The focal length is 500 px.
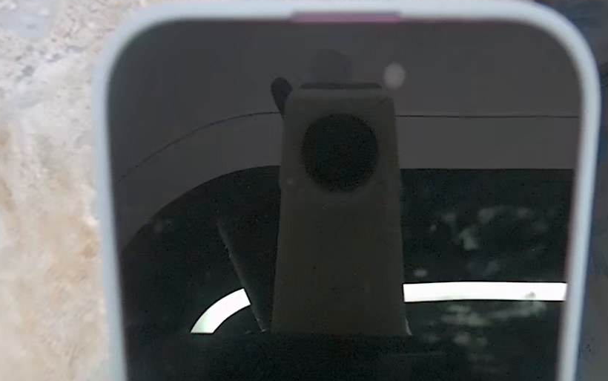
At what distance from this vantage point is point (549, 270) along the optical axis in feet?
0.257

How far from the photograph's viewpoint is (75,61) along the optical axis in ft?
0.455

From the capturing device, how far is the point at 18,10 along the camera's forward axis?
14.1 cm

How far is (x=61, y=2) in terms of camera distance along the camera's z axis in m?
0.140

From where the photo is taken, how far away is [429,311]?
0.080 metres

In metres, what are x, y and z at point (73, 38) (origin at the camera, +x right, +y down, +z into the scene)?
(-0.058, -0.035, 0.139)

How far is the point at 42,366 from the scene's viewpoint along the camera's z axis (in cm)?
13.4

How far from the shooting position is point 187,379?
0.084m

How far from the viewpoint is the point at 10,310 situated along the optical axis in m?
0.135

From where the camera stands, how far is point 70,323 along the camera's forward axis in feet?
0.440
